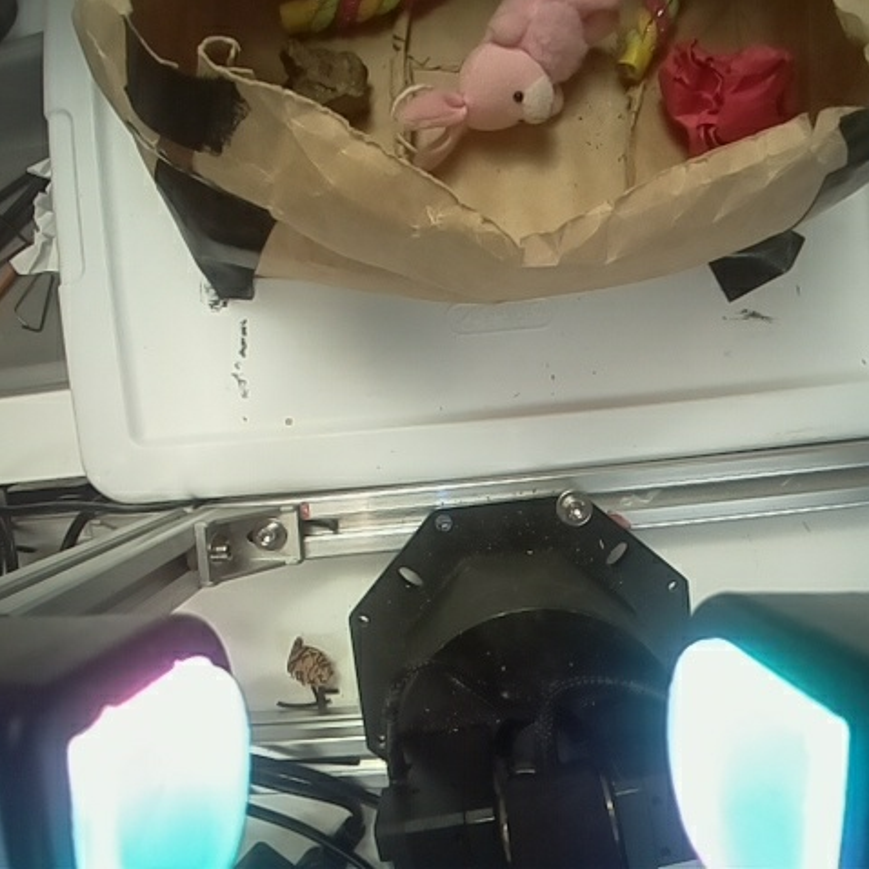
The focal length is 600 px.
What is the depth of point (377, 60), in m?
0.266
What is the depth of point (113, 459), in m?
0.276
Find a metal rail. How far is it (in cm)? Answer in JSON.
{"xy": [646, 499], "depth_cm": 28.2}
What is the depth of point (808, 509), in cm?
28.5
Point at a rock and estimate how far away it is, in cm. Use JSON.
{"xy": [326, 69], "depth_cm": 25.8}
